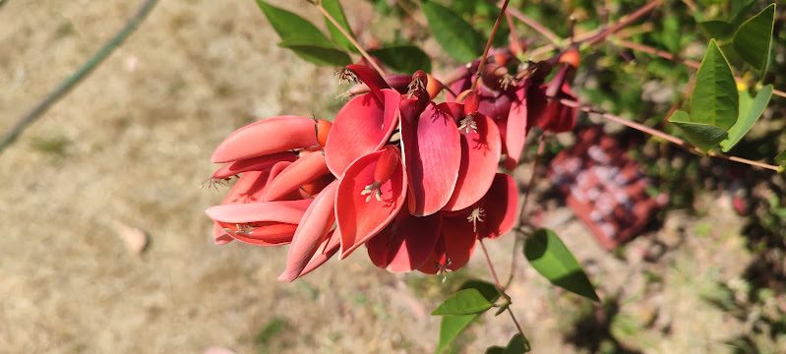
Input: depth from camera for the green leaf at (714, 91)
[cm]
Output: 41.0 centimeters
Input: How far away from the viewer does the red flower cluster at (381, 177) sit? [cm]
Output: 35.9 centimeters
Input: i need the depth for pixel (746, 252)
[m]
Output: 0.803 meters
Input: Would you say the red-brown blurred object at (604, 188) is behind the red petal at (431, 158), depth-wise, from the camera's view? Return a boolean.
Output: true
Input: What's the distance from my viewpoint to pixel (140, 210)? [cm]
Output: 102.2 centimeters
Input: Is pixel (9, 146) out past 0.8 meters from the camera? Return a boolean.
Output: true
